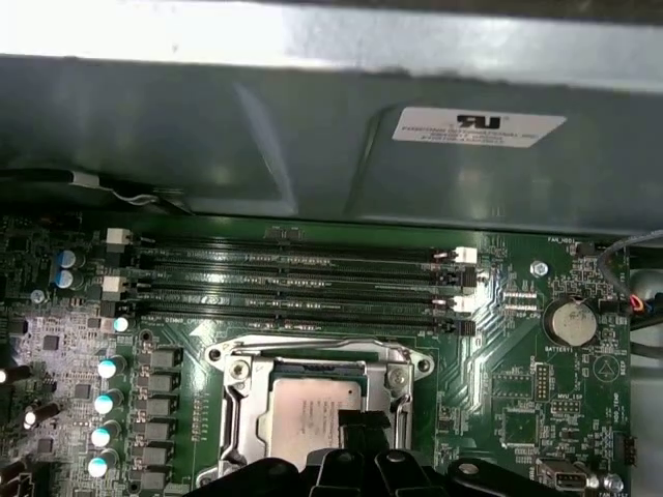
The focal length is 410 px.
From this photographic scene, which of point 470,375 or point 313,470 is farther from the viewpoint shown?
point 470,375

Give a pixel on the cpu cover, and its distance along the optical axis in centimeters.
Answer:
(315,364), 18.1 centimeters

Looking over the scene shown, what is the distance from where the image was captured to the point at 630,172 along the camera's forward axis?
0.10m

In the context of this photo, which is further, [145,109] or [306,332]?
[306,332]

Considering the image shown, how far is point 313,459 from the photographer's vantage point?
11.4 cm

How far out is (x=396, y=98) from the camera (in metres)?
0.07

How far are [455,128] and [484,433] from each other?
0.504ft

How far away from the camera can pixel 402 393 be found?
17.9 cm

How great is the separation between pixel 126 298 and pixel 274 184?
86 millimetres

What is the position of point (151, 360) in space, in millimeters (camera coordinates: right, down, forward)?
(-78, 46, 177)

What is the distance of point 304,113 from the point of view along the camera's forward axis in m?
0.08

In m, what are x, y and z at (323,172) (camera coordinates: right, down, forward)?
(-0.002, -0.023, 0.116)

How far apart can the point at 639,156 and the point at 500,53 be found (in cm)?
7.4

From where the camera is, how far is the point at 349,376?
17.9 centimetres

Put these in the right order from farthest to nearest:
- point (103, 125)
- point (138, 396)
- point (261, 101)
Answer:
1. point (138, 396)
2. point (103, 125)
3. point (261, 101)

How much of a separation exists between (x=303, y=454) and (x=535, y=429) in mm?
105

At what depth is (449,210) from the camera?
0.529 feet

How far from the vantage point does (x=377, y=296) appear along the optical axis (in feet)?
0.61
